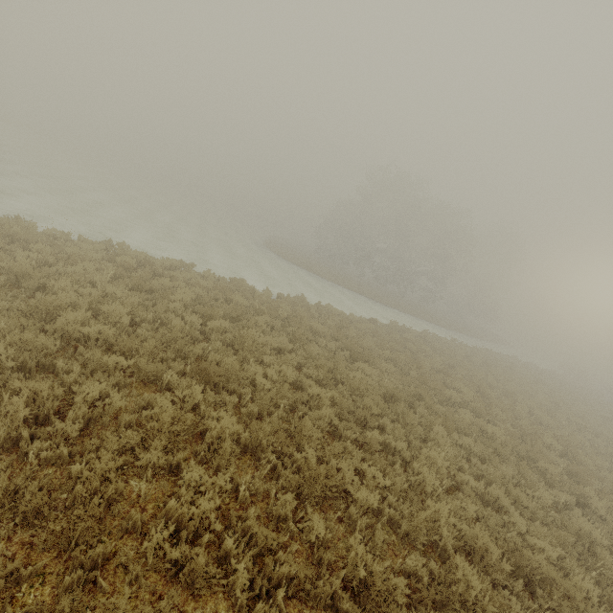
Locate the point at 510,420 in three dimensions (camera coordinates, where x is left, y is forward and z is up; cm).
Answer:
(-827, 1239, -463)

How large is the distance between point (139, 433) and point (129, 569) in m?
1.86

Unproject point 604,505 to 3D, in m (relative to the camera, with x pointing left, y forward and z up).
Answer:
(-8.40, 8.63, -5.60)

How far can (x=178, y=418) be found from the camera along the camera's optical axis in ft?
16.6

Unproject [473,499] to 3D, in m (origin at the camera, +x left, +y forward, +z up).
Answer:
(-3.54, 6.49, -4.09)

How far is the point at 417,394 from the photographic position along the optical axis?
413 inches

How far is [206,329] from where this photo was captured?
29.1ft

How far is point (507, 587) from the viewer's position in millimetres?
5055

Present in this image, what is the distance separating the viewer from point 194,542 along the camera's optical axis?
385cm

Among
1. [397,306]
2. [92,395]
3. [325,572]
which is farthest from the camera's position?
[397,306]

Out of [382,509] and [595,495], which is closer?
[382,509]

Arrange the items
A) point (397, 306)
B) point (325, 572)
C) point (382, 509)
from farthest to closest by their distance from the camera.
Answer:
point (397, 306) → point (382, 509) → point (325, 572)

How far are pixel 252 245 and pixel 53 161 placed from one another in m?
22.2

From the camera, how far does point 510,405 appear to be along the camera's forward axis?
1396cm

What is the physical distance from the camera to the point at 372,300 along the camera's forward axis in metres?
33.5

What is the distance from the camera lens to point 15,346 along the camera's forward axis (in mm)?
4898

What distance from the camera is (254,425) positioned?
5695 millimetres

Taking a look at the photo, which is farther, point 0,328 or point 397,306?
point 397,306

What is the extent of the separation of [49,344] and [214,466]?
357 cm

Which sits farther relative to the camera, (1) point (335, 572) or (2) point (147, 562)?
(1) point (335, 572)
